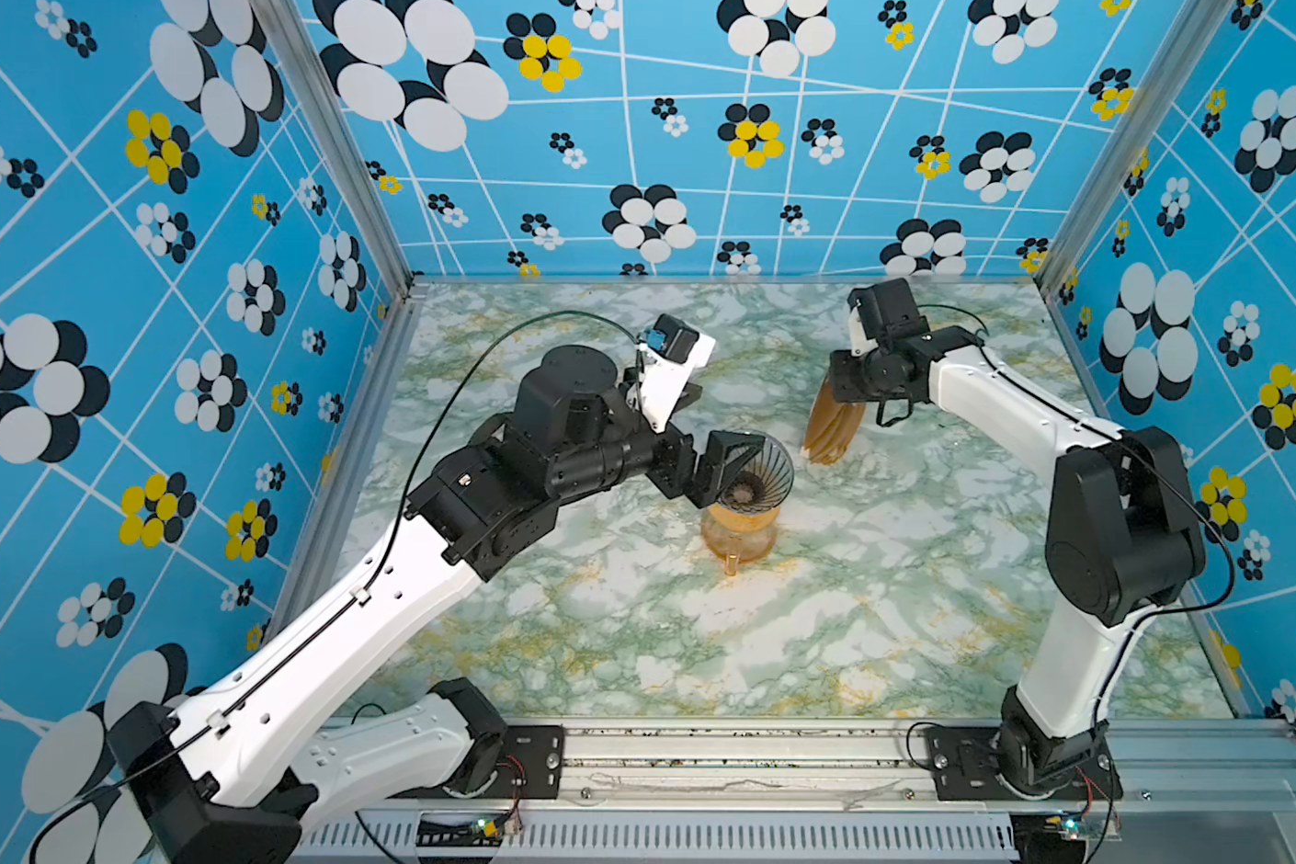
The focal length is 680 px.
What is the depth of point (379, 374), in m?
1.14
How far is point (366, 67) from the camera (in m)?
0.96
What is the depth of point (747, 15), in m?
0.91
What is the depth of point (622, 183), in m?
1.12
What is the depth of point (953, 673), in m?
0.81
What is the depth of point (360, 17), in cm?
90.1
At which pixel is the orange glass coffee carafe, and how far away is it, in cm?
(742, 547), 90.4 cm
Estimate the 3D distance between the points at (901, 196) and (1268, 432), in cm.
58.9
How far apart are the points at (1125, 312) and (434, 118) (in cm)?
111.1
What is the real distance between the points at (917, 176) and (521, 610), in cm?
88.4
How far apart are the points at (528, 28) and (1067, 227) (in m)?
0.93
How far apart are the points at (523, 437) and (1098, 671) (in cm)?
51.5
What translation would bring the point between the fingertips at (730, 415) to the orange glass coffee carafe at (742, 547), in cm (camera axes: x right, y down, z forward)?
3.3, 20.4, 25.1
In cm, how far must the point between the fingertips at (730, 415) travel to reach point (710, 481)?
10.4
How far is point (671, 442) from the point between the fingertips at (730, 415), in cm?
10.7
